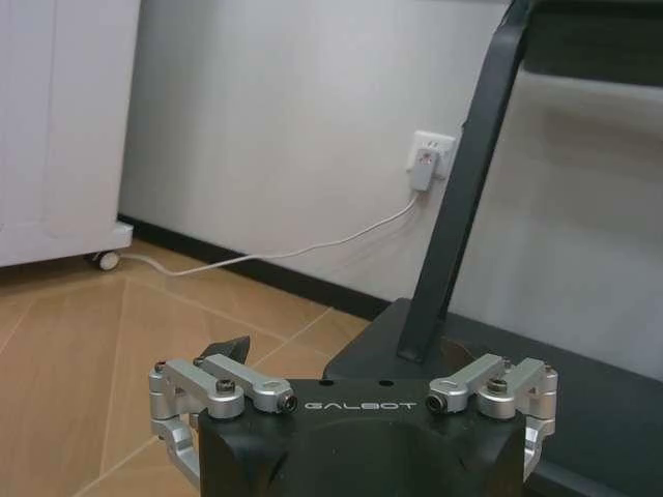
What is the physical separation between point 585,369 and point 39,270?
104.6 cm

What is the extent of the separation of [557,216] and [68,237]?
931 mm

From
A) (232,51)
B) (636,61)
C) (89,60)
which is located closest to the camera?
(636,61)

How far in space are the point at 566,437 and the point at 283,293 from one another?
2.159ft

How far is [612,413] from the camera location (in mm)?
555

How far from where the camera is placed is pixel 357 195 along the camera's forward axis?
0.92 meters

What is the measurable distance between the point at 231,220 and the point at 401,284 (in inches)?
18.20

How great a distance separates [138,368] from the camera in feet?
1.88

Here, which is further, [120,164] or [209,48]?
[209,48]

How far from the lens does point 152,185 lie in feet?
3.70

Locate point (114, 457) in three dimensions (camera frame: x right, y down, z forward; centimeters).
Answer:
(-21.8, 21.2, 41.2)

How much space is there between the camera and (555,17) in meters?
0.52

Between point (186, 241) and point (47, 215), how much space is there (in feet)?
1.34

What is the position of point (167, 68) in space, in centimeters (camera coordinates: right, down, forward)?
(-42.0, -47.9, 106.2)

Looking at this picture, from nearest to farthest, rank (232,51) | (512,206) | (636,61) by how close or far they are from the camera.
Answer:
(636,61) < (512,206) < (232,51)

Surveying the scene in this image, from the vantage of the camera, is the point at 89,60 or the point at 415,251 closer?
the point at 89,60

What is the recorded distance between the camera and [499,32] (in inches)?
22.84

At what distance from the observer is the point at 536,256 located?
2.614 feet

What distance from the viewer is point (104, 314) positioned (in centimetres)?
70.3

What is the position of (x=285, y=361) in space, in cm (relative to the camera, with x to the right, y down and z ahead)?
(-7.0, 18.7, 68.0)

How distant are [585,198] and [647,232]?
0.12 metres

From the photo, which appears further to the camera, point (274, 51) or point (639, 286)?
point (274, 51)

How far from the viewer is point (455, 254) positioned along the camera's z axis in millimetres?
573
